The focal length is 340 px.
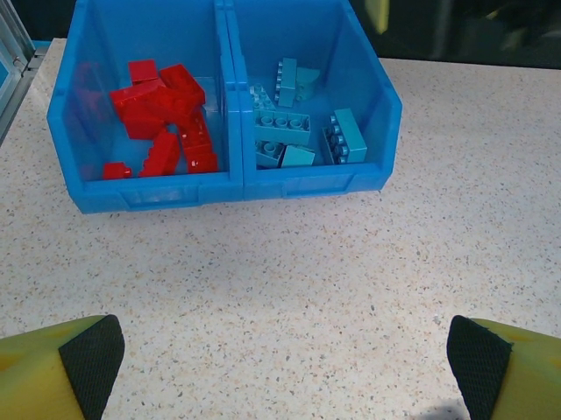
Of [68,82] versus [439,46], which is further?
[68,82]

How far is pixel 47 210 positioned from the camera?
0.344m

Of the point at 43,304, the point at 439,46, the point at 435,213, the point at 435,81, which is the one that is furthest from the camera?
the point at 435,81

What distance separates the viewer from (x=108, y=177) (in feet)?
1.095

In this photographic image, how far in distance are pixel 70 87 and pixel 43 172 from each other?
127mm

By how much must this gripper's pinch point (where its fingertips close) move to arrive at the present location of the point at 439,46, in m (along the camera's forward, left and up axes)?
(0.096, -0.088, 0.125)

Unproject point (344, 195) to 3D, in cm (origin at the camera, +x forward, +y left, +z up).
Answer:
(39.5, -7.5, 1.6)

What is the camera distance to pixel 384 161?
0.341 meters

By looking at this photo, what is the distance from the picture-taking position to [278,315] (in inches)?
12.36

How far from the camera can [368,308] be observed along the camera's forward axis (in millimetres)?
327

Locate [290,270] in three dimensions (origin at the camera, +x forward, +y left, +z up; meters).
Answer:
(0.339, -0.010, -0.061)

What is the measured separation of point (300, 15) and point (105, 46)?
0.777ft

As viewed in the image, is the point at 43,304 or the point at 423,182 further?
the point at 423,182

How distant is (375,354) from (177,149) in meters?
0.288

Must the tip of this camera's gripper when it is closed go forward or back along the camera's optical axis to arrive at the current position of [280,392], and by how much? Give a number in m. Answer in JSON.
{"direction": "forward", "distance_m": 0.187}

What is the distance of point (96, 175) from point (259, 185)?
0.160 meters

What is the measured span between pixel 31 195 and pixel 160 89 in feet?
0.587

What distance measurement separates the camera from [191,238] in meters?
0.345

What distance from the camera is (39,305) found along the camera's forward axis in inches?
11.60

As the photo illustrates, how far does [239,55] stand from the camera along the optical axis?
33.2cm

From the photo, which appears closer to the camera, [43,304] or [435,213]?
[43,304]

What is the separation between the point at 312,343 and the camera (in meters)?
0.304

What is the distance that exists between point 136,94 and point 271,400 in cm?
35.0

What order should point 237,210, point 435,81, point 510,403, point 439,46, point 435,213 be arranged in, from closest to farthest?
1. point 510,403
2. point 439,46
3. point 237,210
4. point 435,213
5. point 435,81

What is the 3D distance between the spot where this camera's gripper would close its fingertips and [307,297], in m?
0.239

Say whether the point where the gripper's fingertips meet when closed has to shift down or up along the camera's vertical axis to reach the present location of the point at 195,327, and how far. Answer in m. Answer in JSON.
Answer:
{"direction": "down", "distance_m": 0.070}

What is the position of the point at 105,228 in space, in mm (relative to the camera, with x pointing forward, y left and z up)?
(340, 175, -19)
